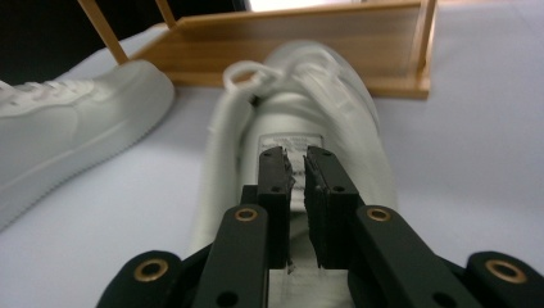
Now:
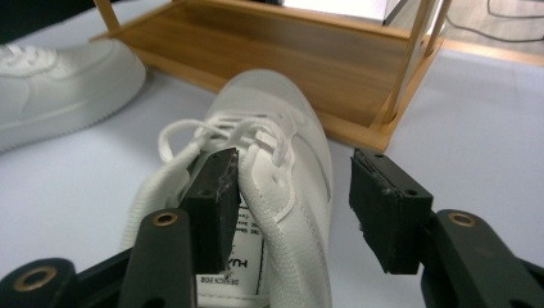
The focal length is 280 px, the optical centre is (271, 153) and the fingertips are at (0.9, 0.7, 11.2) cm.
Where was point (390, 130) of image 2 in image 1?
[426, 76]
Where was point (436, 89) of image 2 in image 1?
[450, 36]
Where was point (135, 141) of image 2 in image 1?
[184, 145]
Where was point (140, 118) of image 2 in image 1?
[181, 126]
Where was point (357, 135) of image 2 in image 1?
[396, 86]
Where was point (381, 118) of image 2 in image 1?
[415, 67]
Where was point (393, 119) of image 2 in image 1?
[424, 67]
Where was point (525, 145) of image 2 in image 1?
out of view
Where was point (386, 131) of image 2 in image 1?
[423, 77]
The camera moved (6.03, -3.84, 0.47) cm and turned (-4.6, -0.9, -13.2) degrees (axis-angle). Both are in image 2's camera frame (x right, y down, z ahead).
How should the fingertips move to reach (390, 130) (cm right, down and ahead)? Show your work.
Same point in image 1: (426, 76)
Lens distortion: small
Without the rotation = (426, 76) rotated by (4.6, 0.9, 13.2) degrees = (452, 90)
Disparity in x = 452 - 390 = 62 px
Pixels from centre = 452 - 271 = 181 px
Depth = (focal length × move right - pixels from centre × move ahead) / disparity = (280 × 6.03 - 181 × 0.47) / 62 = (1688.4 - 85.07) / 62 = 1603.33 / 62 = 25.9 cm
Right of the camera ≈ 11.1 cm
Down from the camera ≈ -2.2 cm
From the fingertips = (right, down, depth) - fingertips = (11.1, -2.2, 25.9) - (0.9, 0.7, 11.2) = (10.2, -2.9, 14.7) cm
Between the fingers? no
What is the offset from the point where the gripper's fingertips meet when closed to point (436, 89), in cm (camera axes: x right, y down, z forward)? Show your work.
Same point in image 1: (450, 36)
Lens distortion: small
Without the rotation = (450, 36) rotated by (4.6, 0.9, 13.2) degrees = (488, 55)
Disparity in x = 488 - 436 = 52 px
Pixels from centre = 488 - 271 = 217 px
Depth = (focal length × move right - pixels from centre × move ahead) / disparity = (280 × 6.03 - 217 × 0.47) / 52 = (1688.4 - 101.99) / 52 = 1586.41 / 52 = 30.5 cm
Right of the camera ≈ 18.2 cm
Down from the camera ≈ -7.1 cm
From the fingertips = (right, down, depth) - fingertips = (18.2, -7.1, 30.5) - (0.9, 0.7, 11.2) = (17.3, -7.8, 19.3) cm
Between the fingers? no
